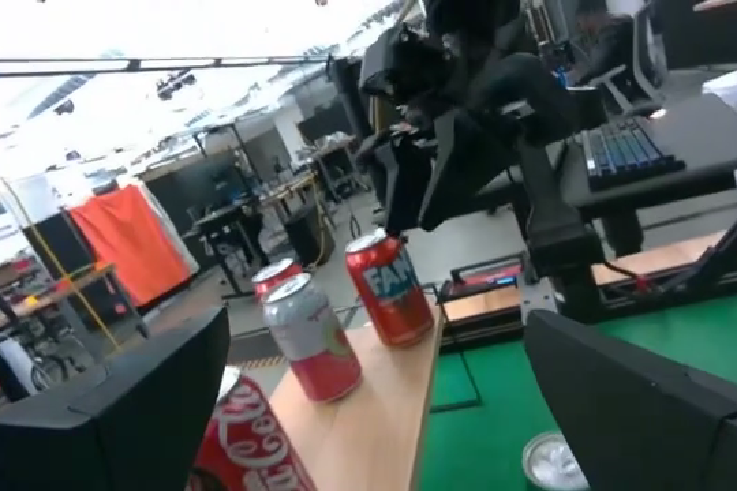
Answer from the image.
The fingertips would draw even with the Coca-Cola can at pixel (287, 265) after a forward move of 393 mm.
Centering the tool tip on the Coca-Cola can at pixel (287, 265) calls for a sideways translation of 72 mm left.
